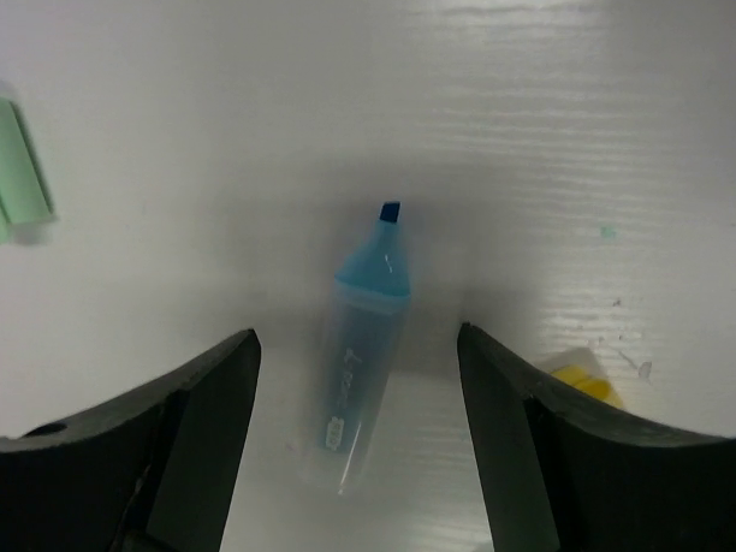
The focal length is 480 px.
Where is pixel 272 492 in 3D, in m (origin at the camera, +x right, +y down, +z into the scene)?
(-0.038, 0.086, 0.189)

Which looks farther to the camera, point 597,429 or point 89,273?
point 89,273

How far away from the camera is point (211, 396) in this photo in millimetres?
107

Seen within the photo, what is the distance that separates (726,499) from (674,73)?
114 mm

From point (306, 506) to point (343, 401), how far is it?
0.060m

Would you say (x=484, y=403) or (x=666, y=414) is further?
(x=666, y=414)

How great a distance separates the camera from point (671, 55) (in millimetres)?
117

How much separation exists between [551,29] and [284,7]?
0.233 ft

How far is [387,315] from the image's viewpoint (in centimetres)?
14.4

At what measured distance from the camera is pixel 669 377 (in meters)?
0.144

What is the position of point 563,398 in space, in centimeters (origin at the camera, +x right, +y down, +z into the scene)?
(3.7, 2.3, 8.8)

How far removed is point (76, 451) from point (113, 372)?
0.450ft

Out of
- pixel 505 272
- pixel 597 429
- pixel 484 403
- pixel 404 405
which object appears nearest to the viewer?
pixel 597 429

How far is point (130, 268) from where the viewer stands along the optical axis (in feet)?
0.546

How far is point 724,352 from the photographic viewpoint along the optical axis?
0.138 m

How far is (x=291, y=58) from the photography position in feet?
0.438

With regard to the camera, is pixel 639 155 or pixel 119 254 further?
pixel 119 254

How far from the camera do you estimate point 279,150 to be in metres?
0.143

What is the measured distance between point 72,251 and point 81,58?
0.213ft

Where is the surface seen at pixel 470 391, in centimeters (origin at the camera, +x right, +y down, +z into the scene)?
(2.9, 3.2, 13.3)

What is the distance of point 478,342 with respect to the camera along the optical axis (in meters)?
0.128

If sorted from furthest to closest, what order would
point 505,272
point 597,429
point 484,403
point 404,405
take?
point 404,405, point 505,272, point 484,403, point 597,429

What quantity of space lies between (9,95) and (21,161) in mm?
23
